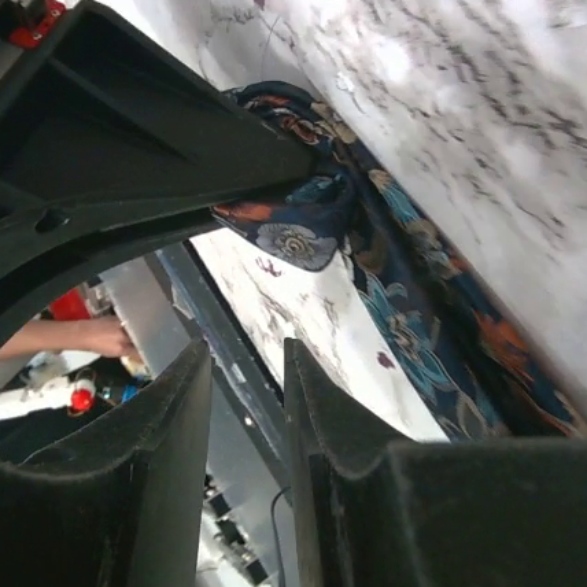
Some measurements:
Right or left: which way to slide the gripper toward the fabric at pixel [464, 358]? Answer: Right, as far as I can tell.
